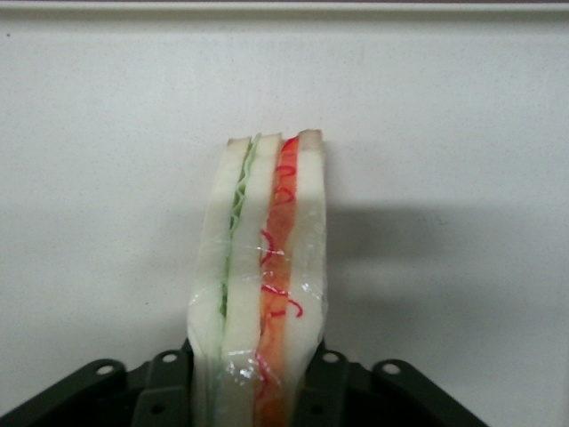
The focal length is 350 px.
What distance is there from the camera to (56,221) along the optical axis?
0.188 m

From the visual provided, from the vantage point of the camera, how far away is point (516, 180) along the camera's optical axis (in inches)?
7.35

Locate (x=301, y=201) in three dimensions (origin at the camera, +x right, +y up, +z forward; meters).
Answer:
(0.006, 0.007, 0.136)

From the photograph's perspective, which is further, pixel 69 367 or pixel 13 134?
pixel 69 367

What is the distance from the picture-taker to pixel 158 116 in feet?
0.590

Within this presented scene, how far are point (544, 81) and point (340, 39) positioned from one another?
0.109 m

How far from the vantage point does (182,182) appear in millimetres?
185

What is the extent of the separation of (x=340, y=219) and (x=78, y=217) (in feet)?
0.470

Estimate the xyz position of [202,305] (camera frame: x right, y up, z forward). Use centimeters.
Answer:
(-2.9, -3.0, 11.9)

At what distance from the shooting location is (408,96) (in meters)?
0.179

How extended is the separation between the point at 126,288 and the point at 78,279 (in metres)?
0.027

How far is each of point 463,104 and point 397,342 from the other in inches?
5.39

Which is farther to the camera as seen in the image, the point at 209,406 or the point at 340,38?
the point at 340,38

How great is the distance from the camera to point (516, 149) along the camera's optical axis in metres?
0.184

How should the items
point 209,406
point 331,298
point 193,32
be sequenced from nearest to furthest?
1. point 209,406
2. point 193,32
3. point 331,298

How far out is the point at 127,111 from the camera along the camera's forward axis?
0.179 meters

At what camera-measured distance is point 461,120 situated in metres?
0.181

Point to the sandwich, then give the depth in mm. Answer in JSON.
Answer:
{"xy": [262, 277], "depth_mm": 121}
